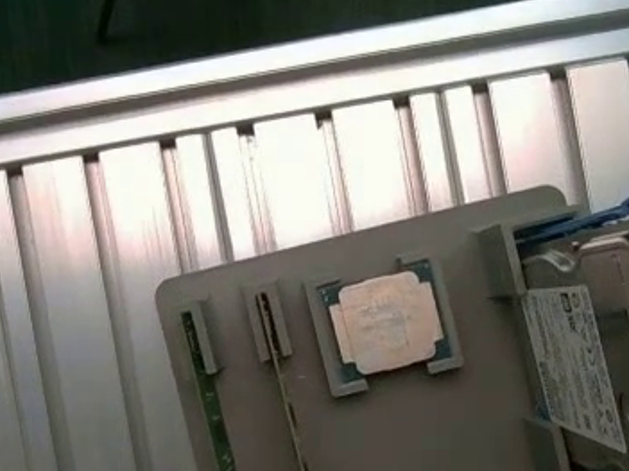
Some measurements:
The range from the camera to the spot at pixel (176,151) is 14 in.
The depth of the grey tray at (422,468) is 13 in.
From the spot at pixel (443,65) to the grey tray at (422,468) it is 8 in.
